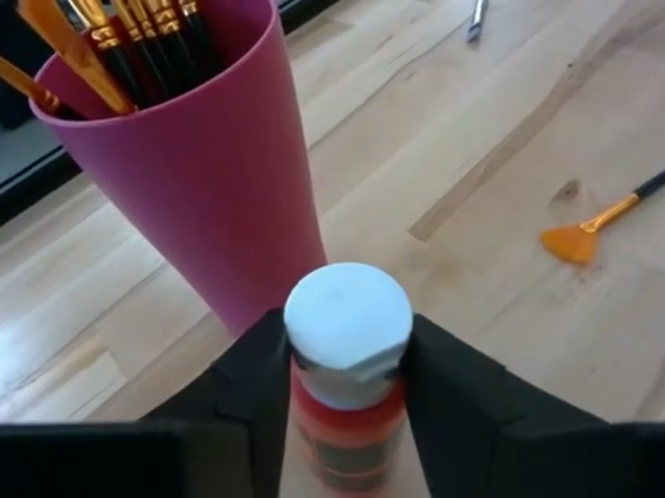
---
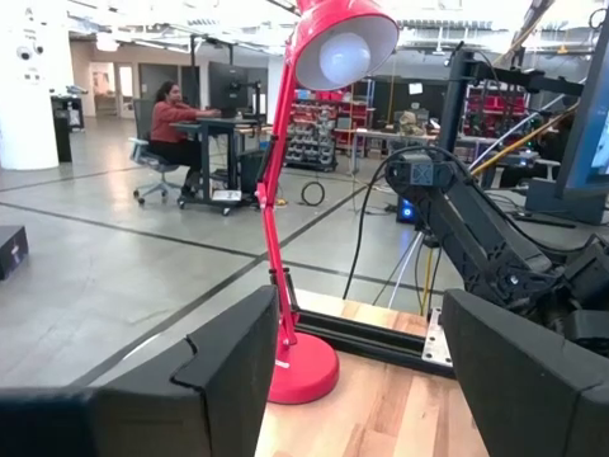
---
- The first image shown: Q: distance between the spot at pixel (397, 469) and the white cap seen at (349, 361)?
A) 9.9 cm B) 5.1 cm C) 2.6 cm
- A
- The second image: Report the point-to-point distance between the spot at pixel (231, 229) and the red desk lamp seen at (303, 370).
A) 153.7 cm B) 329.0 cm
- B
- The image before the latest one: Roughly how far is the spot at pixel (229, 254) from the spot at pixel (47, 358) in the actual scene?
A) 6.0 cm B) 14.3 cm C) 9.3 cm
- B
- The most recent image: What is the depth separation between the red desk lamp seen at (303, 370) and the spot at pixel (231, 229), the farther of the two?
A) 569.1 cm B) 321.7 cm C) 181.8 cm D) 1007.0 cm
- B
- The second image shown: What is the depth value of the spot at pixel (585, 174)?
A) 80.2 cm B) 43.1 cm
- A
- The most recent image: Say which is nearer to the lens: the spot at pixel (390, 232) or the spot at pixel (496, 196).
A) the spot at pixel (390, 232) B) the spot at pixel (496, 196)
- B
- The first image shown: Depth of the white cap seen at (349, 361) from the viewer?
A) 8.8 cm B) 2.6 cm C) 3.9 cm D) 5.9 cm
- A
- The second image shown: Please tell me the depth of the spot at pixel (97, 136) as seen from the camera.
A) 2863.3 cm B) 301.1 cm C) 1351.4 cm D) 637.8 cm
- D
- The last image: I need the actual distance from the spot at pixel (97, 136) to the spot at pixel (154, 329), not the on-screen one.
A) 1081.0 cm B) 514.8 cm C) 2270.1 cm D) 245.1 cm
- B
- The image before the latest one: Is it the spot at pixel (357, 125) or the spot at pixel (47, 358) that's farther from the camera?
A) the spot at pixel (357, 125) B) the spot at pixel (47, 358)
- A
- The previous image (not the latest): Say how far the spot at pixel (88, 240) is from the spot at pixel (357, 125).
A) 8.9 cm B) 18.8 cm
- B
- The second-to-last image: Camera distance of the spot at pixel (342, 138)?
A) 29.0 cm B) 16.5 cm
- A
